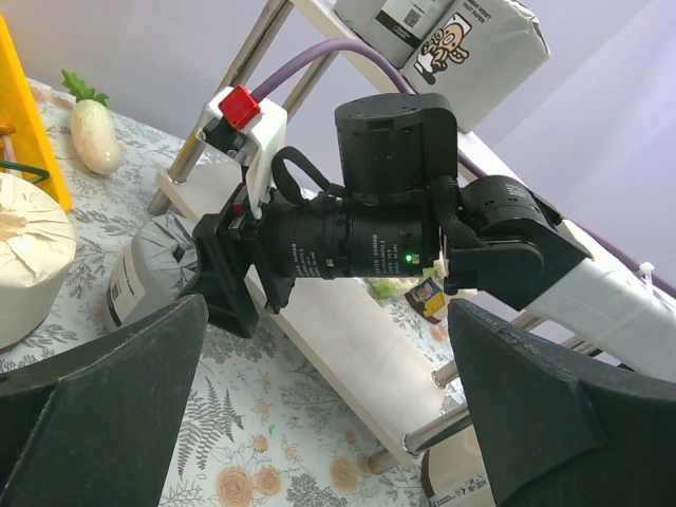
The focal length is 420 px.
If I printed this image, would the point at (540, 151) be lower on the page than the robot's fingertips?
No.
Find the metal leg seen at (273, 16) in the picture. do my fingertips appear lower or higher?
In the picture, the fingertips appear lower than the metal leg seen at (273, 16).
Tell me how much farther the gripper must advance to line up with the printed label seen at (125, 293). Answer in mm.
Close to 145 mm.
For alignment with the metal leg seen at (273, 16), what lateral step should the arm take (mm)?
Close to 60 mm to the left.
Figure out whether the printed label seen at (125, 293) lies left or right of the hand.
Left, judging by the image.
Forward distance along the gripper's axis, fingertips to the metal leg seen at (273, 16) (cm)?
About 38.4 cm.
